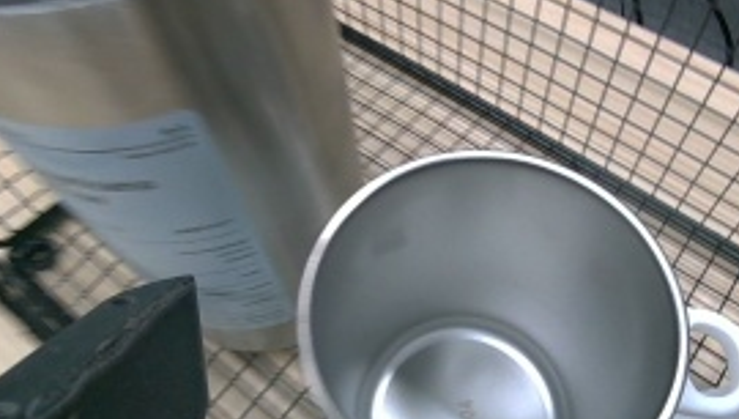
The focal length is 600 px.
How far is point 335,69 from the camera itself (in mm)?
158

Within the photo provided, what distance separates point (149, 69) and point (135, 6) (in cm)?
1.3

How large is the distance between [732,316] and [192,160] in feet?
0.727

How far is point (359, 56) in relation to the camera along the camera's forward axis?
340mm

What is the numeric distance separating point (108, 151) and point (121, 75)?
0.021 m

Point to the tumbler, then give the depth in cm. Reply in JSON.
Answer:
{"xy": [135, 91], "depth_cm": 11.7}

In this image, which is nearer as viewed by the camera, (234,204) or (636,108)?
(234,204)

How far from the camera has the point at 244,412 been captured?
0.230 metres

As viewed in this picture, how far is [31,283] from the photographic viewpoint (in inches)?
10.55

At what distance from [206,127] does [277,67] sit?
0.065 ft

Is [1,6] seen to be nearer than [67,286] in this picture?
Yes

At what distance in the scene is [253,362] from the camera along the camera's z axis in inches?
9.50

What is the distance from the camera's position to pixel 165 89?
11.9 cm

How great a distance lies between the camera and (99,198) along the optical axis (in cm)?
14.5

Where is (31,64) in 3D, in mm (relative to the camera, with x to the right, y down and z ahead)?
(-57, -24, 111)

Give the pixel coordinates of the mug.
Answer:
(463, 406)

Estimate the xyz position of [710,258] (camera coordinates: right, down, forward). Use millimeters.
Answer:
(152, 22, 248)

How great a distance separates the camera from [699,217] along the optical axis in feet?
0.865

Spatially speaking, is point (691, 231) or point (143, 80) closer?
point (143, 80)
